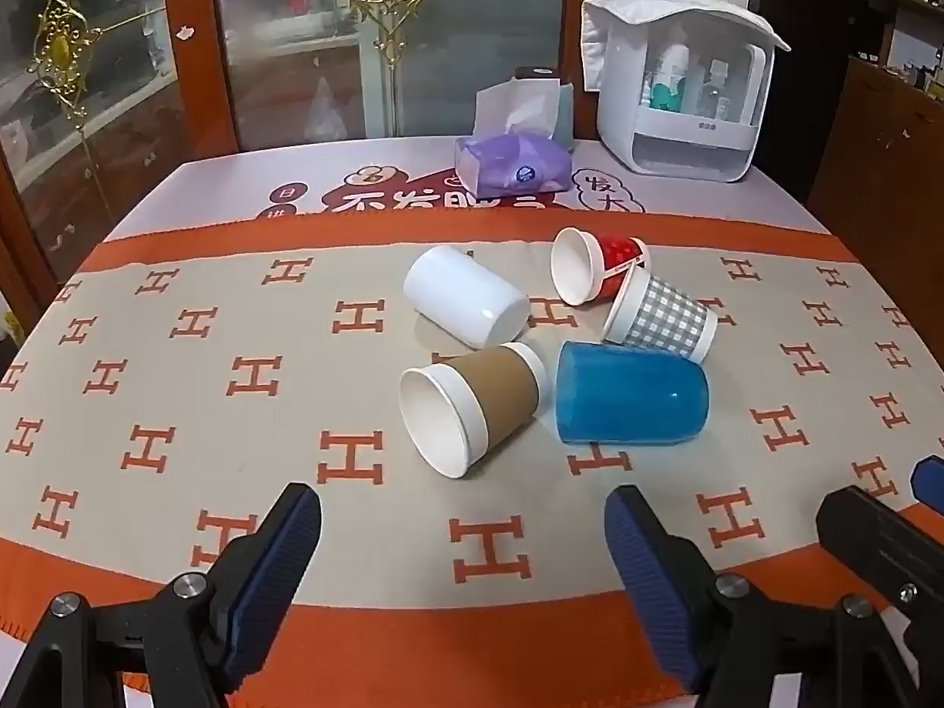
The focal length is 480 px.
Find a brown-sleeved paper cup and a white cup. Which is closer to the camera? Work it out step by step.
Brown-sleeved paper cup: at (470, 408), depth: about 28.3 cm
White cup: at (466, 296), depth: about 37.8 cm
Depths: 28.3 < 37.8
Answer: brown-sleeved paper cup
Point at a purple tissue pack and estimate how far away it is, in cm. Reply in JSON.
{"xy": [512, 165], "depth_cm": 57.7}
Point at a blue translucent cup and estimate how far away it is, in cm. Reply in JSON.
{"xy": [631, 404], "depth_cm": 30.4}
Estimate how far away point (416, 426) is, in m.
0.341
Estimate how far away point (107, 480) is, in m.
0.294
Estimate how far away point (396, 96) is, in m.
0.769
